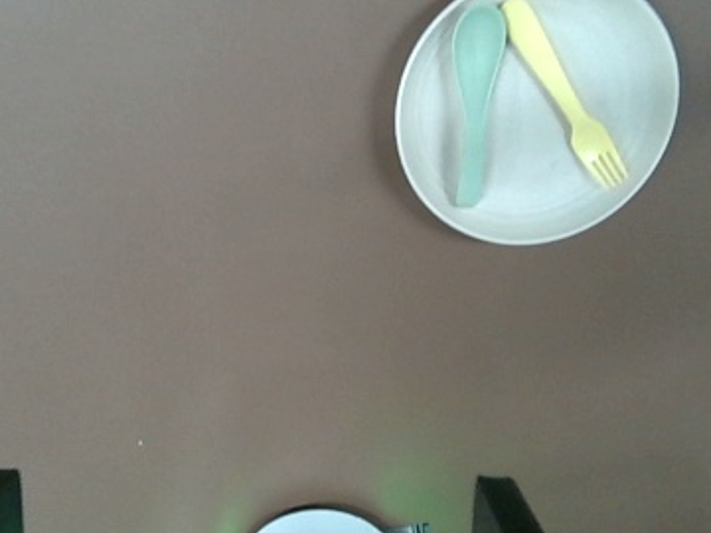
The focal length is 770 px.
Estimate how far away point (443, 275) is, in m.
0.60
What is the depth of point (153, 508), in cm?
68.9
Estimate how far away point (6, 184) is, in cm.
57.1
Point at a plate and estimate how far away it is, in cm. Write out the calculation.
Location: (609, 36)
Opposite edges: (397, 104), (676, 104)
Size in the image = 676 - 397 = 279 px
Real size: about 19.8 cm
Distance from the camera = focal length * real size / size in the image = 770 * 19.8 / 279 = 54.6 cm
